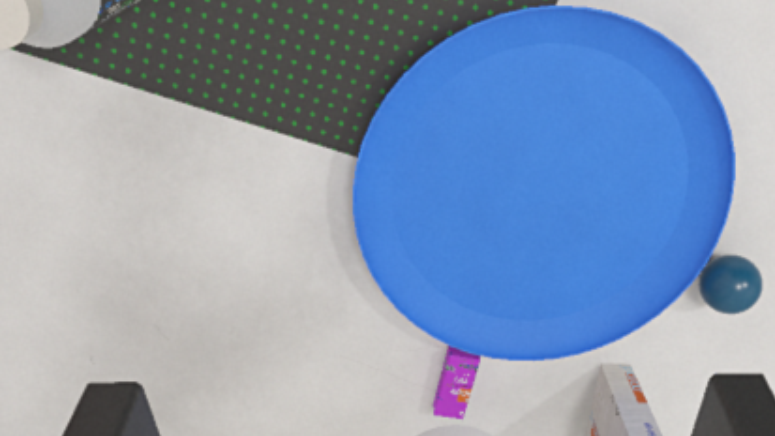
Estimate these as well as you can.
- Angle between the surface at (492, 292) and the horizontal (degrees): 0
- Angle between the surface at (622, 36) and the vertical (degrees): 60
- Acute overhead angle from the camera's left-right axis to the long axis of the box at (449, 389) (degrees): 80
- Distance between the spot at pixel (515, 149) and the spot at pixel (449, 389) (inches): 7.1
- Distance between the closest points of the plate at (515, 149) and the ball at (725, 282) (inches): 0.2
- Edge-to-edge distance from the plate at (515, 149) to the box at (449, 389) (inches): 0.3
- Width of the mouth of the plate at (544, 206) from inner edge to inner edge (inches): 9.1
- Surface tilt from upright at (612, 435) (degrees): 0
